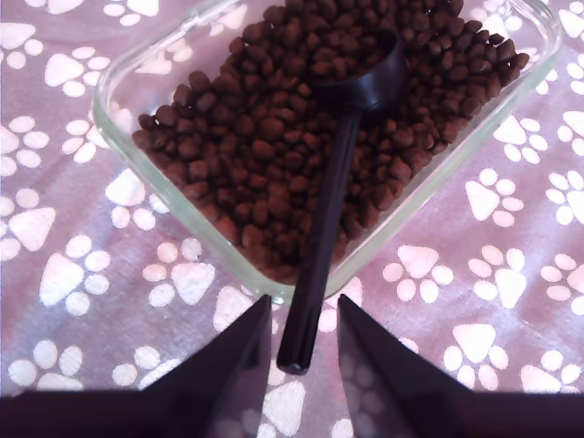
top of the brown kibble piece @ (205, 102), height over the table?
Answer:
3.7 centimetres
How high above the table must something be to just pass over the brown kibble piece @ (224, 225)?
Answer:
5.3 centimetres
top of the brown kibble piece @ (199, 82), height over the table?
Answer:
4.1 centimetres
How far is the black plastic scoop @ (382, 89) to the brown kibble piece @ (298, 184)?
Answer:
5.6 centimetres
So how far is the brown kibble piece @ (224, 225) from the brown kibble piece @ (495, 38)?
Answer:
16.1 centimetres
